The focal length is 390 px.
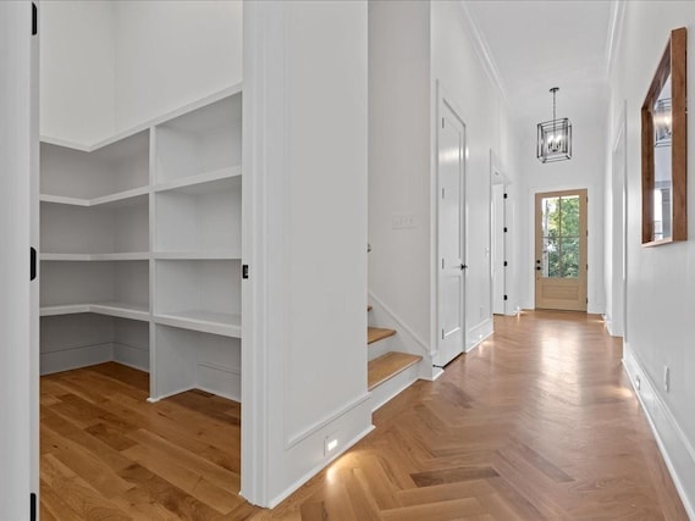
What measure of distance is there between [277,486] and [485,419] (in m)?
1.36

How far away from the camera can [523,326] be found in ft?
18.3

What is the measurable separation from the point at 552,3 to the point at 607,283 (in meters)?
3.88

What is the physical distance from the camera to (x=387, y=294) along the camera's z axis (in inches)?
131

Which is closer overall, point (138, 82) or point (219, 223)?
point (219, 223)

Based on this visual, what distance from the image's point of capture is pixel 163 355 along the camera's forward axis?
2633 millimetres

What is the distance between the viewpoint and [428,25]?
3082mm

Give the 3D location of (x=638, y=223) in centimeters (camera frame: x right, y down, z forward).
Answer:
(210, -26, 285)

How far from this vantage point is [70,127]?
3366mm

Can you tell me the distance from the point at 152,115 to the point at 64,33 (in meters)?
1.07

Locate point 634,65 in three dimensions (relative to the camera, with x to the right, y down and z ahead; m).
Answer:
(2.24, -1.53, 3.08)

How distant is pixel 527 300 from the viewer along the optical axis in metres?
7.49

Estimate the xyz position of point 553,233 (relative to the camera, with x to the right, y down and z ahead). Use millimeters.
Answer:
(3824, -496, 7286)

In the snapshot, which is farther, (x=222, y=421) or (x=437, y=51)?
(x=437, y=51)

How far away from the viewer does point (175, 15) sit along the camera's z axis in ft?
10.2

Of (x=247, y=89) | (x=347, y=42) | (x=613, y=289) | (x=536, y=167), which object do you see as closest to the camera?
(x=247, y=89)

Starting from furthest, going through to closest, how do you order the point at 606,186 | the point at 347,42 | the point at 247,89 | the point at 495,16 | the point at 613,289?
1. the point at 606,186
2. the point at 613,289
3. the point at 495,16
4. the point at 347,42
5. the point at 247,89

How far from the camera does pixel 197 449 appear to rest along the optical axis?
6.35 ft

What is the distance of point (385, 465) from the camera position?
5.90 feet

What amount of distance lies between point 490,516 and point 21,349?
1564 mm

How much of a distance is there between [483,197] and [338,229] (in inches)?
130

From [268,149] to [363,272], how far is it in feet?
2.93

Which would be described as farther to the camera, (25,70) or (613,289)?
(613,289)
